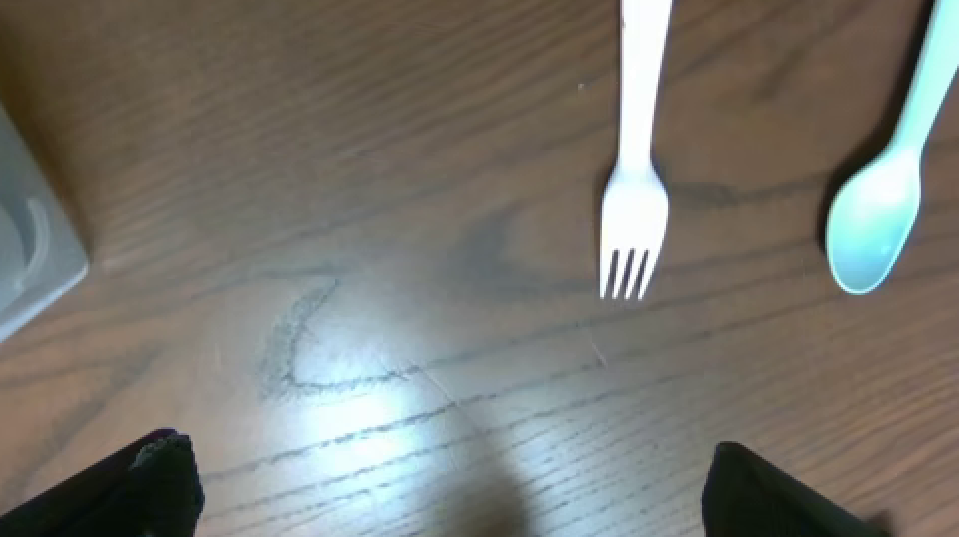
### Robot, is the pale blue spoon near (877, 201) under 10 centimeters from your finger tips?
No

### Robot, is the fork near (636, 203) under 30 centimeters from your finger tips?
Yes

